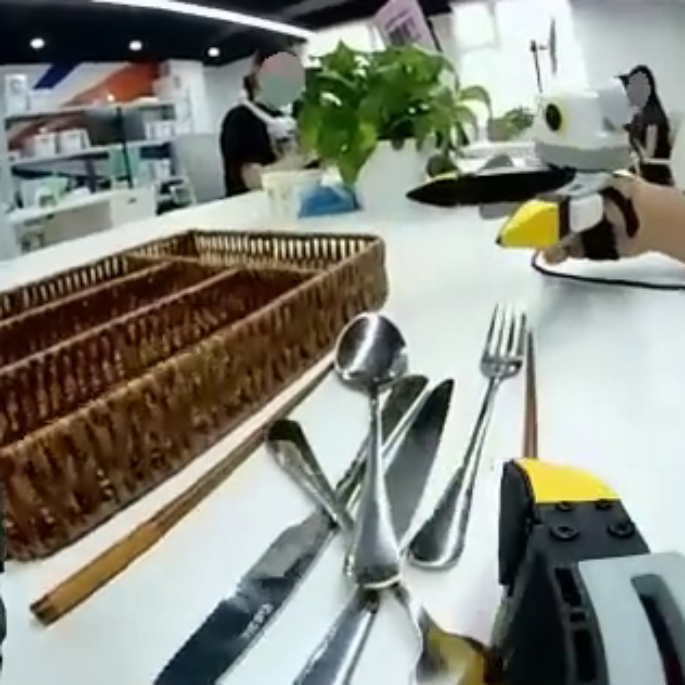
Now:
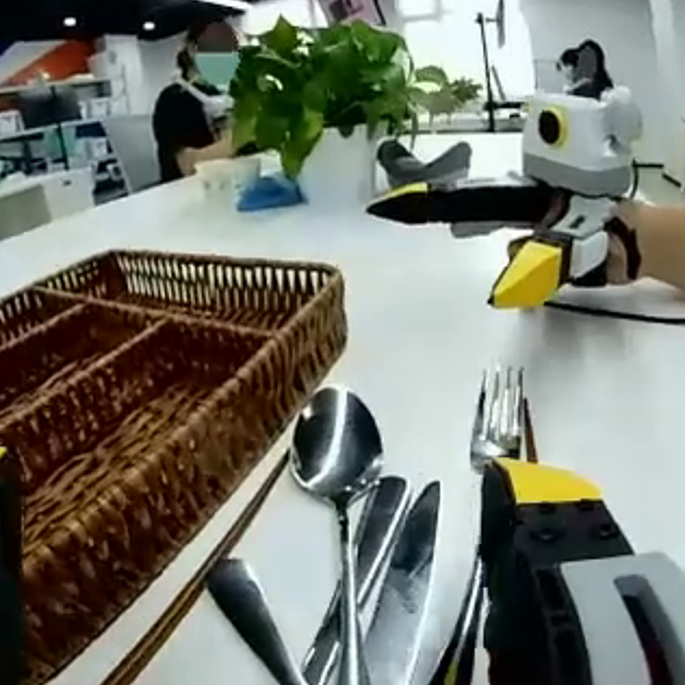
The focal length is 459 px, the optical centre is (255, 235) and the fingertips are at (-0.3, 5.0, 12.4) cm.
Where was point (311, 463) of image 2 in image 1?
[348, 360]
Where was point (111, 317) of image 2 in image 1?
[191, 271]
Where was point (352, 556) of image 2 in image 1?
[379, 424]
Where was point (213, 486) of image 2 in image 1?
[273, 371]
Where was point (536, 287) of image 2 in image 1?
[537, 232]
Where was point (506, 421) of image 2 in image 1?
[512, 347]
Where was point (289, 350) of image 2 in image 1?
[337, 284]
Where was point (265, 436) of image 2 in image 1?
[316, 348]
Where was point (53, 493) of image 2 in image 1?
[135, 367]
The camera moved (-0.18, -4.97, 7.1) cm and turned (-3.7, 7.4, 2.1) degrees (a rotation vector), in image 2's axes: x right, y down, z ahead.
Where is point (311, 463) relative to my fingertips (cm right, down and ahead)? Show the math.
In image 1: (348, 360)
Lens distortion: too large to triangulate
Depth ≈ 18.8 cm
Right of the camera ≈ 2.5 cm
Down from the camera ≈ 10.3 cm
Offset = (right, down, depth) - fingertips = (2.5, 10.3, 18.8) - (-0.3, 5.0, 12.4) = (2.8, 5.3, 6.4) cm
Between the fingers? no
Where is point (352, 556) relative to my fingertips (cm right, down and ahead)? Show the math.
In image 1: (379, 424)
Lens distortion: too large to triangulate
Depth ≈ 13.9 cm
Right of the camera ≈ 3.6 cm
Down from the camera ≈ 12.0 cm
Offset = (right, down, depth) - fingertips = (3.6, 12.0, 13.9) - (-0.3, 5.0, 12.4) = (3.9, 7.0, 1.5) cm
Between the fingers? no
